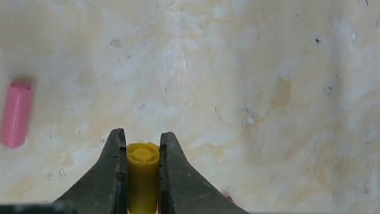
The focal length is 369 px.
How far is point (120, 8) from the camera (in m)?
0.18
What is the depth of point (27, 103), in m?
0.18
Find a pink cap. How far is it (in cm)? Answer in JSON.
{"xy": [15, 114], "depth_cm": 17.9}
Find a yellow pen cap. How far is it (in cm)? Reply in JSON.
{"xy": [142, 188], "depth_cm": 12.1}
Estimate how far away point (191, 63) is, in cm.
20.4
